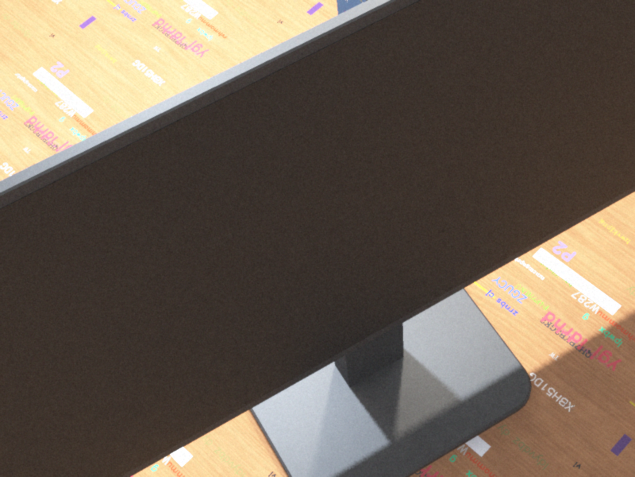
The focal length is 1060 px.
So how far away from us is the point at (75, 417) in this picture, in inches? 26.7
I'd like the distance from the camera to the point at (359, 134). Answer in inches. 23.7
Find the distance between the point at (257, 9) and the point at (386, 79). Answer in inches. 24.1
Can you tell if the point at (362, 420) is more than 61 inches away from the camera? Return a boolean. false
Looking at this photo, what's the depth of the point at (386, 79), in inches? 22.6
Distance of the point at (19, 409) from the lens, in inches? 25.0
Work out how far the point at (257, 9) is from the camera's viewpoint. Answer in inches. 45.5
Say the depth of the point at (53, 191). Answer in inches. 19.8
